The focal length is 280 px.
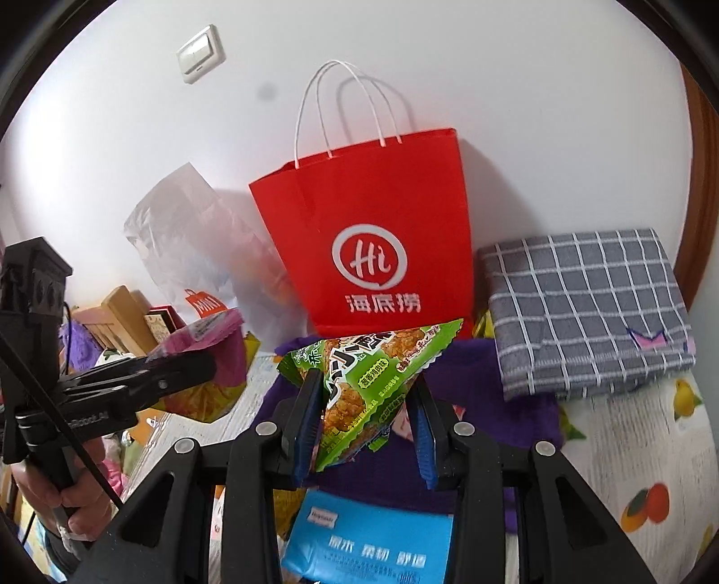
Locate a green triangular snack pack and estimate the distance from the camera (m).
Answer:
(369, 382), 0.093 m

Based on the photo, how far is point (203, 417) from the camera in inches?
5.93

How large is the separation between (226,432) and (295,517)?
19.3cm

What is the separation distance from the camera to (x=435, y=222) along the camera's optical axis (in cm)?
25.7

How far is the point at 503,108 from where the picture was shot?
0.808 feet

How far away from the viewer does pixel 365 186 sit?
0.813ft

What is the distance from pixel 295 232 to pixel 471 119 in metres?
0.26

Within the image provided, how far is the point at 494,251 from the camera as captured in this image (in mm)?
367

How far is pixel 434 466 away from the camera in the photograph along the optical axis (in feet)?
0.21

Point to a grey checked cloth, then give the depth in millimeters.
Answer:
(584,306), 276 millimeters

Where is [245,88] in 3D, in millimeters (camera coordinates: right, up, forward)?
(-173, 313, 280)

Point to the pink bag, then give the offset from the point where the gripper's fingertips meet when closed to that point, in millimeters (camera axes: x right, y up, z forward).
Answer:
[211, 351], offset (-88, 11, 10)

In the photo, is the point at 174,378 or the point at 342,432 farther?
the point at 174,378

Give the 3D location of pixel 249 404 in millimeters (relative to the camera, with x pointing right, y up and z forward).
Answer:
(-173, -149, 370)

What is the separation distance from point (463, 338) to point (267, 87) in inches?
17.26

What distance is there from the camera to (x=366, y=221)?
271mm

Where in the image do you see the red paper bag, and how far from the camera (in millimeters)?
(378,234), 278 millimeters

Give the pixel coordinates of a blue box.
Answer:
(373, 544)

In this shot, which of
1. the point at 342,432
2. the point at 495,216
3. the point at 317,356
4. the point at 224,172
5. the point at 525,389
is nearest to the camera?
the point at 342,432

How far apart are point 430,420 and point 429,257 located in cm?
22.7

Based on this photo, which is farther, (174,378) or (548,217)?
(548,217)

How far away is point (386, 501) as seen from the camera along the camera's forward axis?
193 mm
